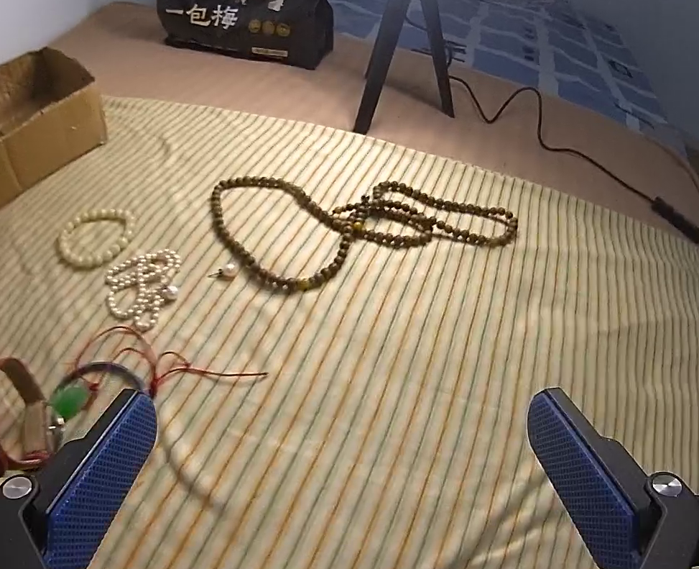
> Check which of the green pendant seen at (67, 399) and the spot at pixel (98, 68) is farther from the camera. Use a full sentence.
Of the green pendant seen at (67, 399) and the spot at pixel (98, 68), the one sitting further away is the spot at pixel (98, 68).
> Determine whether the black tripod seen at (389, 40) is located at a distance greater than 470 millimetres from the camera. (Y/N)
N.
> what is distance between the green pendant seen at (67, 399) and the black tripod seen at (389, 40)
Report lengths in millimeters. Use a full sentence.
As the crow flies, the green pendant seen at (67, 399) to the black tripod seen at (389, 40) is 384 millimetres.
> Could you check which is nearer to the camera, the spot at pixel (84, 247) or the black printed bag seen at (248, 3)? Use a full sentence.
Checking the spot at pixel (84, 247) against the black printed bag seen at (248, 3), the one with less depth is the spot at pixel (84, 247).
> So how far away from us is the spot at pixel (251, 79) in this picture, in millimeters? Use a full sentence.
From the lens, the spot at pixel (251, 79) is about 451 millimetres away.
